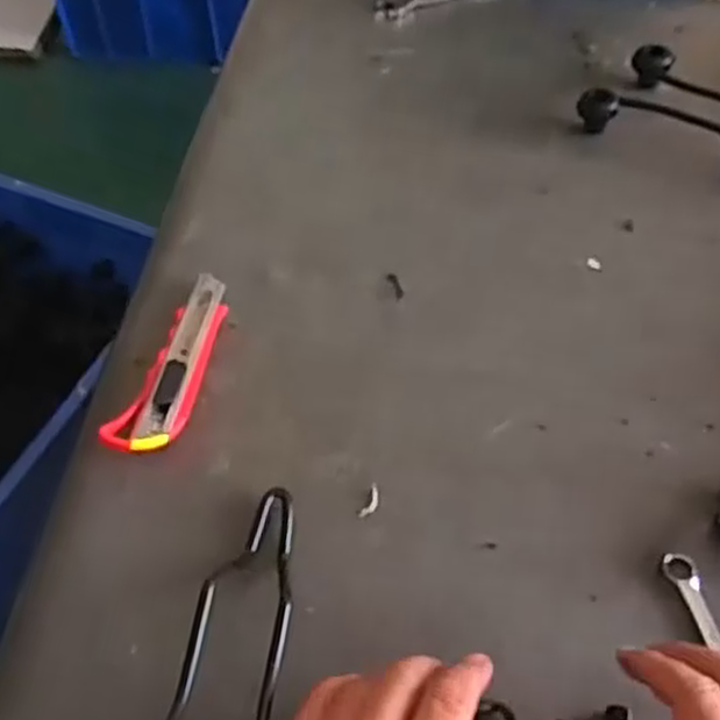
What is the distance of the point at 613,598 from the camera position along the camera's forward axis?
505mm

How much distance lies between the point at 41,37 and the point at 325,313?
1650 mm

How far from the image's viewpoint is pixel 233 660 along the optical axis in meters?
0.473

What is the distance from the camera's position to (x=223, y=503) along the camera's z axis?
1.753 feet

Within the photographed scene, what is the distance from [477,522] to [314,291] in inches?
8.42

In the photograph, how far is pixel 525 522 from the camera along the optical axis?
0.534 m

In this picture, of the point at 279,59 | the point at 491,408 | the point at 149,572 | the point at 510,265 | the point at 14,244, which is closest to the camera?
the point at 149,572

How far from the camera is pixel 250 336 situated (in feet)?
2.017

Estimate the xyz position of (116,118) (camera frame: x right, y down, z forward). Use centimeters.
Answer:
(-53.8, -53.5, 195.2)

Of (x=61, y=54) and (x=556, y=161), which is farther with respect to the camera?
(x=61, y=54)

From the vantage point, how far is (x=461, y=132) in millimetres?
748

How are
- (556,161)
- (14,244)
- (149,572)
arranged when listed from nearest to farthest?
(149,572) → (556,161) → (14,244)

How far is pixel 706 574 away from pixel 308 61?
548mm

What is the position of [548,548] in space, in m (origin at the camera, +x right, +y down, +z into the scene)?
(0.113, 0.113, 0.523)

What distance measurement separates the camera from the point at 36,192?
4.480 feet

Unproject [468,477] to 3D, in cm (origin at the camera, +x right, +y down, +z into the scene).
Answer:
(6.8, 7.4, 55.2)

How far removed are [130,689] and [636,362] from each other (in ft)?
1.283

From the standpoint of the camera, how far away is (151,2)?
6.050ft

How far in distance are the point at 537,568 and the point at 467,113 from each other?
1.371ft

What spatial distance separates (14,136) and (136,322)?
1.502m

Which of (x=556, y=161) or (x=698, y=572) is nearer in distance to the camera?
(x=698, y=572)

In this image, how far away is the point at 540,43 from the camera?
2.729ft

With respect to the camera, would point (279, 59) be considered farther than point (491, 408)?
Yes
